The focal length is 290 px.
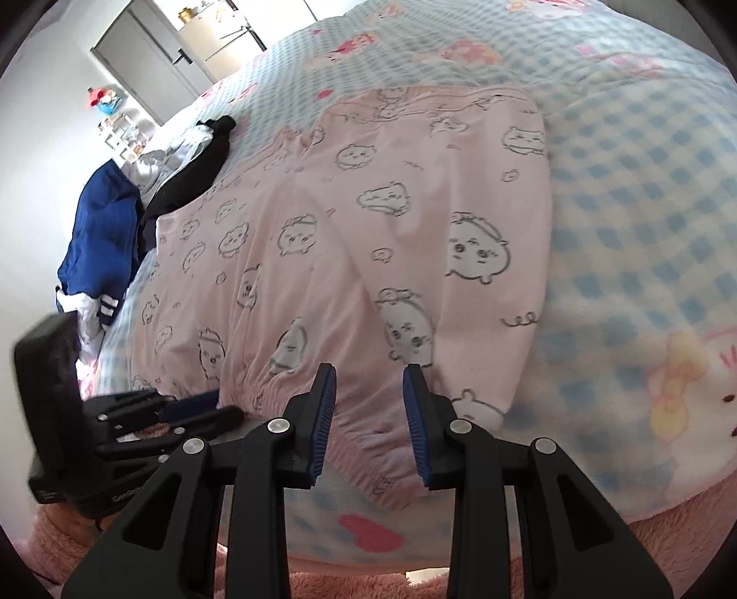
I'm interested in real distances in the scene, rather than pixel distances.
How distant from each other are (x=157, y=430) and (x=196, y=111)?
1169 millimetres

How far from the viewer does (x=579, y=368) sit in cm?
10.4

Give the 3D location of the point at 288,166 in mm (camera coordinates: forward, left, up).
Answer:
(285, 88, 147)

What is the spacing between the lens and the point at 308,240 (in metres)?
0.202

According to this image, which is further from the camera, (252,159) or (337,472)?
(252,159)

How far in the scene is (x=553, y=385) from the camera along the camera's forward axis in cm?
10.8

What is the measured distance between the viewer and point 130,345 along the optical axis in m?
0.275

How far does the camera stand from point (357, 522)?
4.58 inches

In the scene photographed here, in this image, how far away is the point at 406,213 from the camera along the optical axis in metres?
0.178

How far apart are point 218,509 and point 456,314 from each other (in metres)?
0.126

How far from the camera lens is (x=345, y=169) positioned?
0.779 ft

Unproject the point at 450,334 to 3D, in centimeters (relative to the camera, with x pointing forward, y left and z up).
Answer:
(13.2, -3.9, -1.6)

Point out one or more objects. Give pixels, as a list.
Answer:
- blue checked cover (646, 182)

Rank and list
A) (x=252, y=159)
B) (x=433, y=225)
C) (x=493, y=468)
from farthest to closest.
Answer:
(x=252, y=159) > (x=433, y=225) > (x=493, y=468)

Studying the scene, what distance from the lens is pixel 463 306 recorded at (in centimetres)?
13.6

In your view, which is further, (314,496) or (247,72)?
(247,72)

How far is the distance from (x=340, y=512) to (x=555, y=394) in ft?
0.403

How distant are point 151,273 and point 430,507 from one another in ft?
1.445
